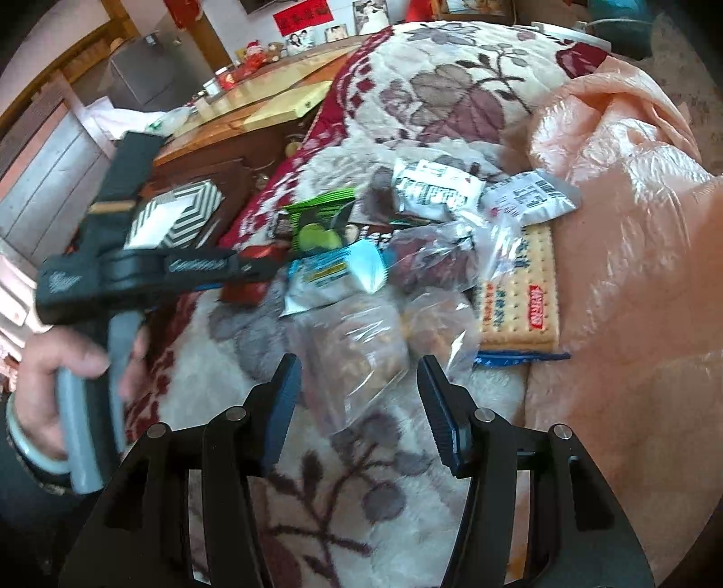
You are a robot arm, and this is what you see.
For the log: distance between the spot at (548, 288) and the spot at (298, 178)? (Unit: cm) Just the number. 28.8
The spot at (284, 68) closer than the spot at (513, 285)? no
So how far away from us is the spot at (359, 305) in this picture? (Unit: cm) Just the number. 15.2
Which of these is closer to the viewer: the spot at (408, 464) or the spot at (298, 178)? spot at (408, 464)
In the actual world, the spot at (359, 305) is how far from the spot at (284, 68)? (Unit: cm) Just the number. 133.5
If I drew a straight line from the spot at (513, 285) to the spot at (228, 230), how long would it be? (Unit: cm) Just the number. 32.5
